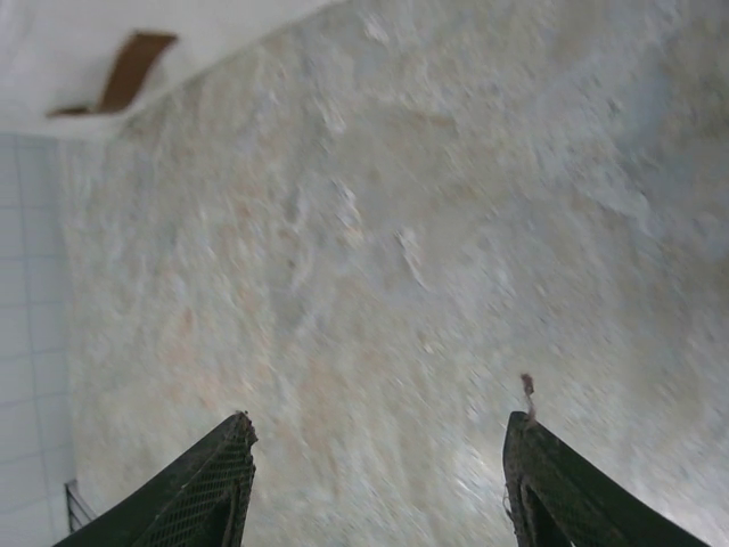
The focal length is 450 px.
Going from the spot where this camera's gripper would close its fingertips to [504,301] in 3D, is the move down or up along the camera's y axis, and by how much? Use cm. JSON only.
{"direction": "up", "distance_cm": 2.5}

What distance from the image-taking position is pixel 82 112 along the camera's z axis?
0.31 metres

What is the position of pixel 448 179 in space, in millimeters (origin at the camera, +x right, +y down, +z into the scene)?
(29, -35, 164)

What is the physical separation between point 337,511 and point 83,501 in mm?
572

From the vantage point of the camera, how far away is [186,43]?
218mm

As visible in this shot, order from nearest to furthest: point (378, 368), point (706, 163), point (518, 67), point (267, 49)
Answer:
1. point (706, 163)
2. point (518, 67)
3. point (378, 368)
4. point (267, 49)

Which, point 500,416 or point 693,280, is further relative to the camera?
point 500,416

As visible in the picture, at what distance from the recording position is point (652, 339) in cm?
12.3

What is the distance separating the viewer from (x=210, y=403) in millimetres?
314

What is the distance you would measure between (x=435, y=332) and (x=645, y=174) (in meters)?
0.09

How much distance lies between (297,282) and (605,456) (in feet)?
0.51

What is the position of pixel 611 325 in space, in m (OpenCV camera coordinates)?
(0.071, 0.015, 0.130)

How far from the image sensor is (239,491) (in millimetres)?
86

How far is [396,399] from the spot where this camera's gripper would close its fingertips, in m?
0.10

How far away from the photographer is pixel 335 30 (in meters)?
0.20

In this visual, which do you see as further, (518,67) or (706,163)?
(518,67)

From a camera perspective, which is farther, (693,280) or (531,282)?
(531,282)

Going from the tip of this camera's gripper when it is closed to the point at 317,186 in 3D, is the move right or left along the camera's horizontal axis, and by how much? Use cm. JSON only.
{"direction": "left", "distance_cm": 2.7}

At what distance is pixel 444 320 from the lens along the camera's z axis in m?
0.17

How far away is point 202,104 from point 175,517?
0.28 metres

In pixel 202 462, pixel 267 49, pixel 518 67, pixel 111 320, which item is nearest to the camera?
pixel 202 462

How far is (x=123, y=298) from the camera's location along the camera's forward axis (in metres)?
0.42

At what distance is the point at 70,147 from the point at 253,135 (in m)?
0.39

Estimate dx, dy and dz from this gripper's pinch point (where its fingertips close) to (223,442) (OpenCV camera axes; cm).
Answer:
(-2.7, -0.5, -1.7)

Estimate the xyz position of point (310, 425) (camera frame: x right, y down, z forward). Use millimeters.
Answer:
(-31, 80, 235)

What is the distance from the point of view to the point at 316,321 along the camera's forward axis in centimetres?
22.4

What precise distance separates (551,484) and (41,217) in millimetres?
723
